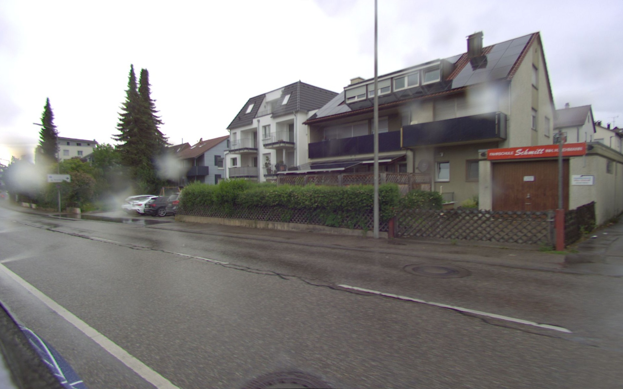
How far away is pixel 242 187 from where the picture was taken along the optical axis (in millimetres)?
15229

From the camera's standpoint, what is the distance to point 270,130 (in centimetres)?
3246

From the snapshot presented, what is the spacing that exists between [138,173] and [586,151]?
4021 centimetres

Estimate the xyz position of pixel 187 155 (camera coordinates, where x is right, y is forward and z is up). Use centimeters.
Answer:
(-1755, 4781, 545)

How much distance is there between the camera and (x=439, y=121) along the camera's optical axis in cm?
1758

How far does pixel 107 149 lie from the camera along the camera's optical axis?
74.0m

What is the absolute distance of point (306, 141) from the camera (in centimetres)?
3026

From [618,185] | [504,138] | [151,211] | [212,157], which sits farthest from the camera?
[212,157]

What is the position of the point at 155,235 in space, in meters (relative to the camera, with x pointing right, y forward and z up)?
(-6.17, 13.21, -1.66)

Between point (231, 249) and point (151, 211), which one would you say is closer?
point (231, 249)

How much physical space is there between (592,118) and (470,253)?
52.7m

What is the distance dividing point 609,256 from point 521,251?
157 cm

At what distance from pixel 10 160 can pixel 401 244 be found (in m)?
104

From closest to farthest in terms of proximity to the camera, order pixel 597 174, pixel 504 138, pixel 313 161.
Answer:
pixel 597 174, pixel 504 138, pixel 313 161

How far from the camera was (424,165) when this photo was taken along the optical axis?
62.7ft

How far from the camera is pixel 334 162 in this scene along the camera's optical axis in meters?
24.6

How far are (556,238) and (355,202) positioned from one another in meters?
5.50

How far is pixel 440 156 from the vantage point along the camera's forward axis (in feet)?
62.1

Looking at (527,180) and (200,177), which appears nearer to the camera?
(527,180)

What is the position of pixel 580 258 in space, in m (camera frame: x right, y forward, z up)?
(5.79, 6.86, -1.35)

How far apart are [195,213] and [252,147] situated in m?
20.1

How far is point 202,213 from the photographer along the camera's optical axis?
17.1 m

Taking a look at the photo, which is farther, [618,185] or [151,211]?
[151,211]
